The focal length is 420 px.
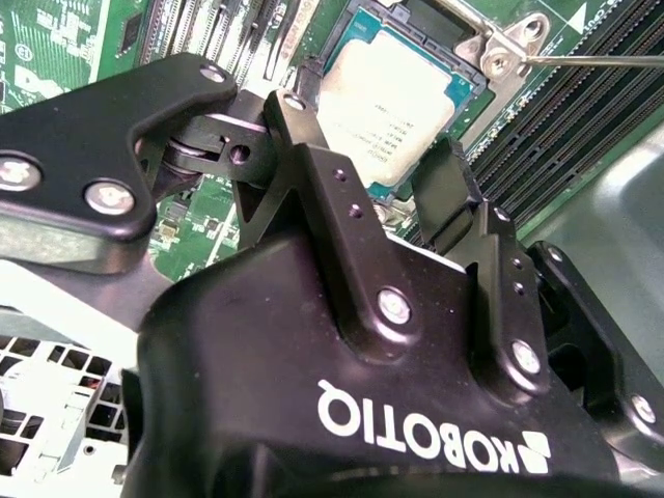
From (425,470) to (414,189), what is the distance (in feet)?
0.359

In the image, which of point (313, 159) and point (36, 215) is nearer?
point (36, 215)

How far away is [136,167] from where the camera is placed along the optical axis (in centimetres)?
6.4

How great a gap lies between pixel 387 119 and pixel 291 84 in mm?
34

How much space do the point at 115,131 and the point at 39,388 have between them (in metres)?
0.213

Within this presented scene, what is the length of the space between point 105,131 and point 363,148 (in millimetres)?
93

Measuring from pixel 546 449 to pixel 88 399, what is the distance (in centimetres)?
23.6

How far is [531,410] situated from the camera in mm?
69

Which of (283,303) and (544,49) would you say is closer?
(283,303)

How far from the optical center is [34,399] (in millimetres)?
212

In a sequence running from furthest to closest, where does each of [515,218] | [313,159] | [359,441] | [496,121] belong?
[515,218], [496,121], [313,159], [359,441]

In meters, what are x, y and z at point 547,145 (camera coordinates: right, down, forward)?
(0.079, -0.037, 0.150)

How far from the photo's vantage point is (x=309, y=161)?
0.079m

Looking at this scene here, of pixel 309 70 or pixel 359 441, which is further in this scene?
pixel 309 70

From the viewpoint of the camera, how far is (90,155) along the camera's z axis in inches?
2.43

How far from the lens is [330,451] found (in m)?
0.048

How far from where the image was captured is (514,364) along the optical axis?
0.066 meters

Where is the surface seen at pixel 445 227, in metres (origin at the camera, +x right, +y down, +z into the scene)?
(0.033, -0.006, 0.118)

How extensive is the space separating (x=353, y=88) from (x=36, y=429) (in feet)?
0.729

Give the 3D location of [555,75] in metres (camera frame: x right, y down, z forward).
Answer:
(0.073, -0.056, 0.133)

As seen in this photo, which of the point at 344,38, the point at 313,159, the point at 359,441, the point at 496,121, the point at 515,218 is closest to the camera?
the point at 359,441

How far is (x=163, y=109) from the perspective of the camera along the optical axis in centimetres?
7.7

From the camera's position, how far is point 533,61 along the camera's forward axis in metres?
0.125
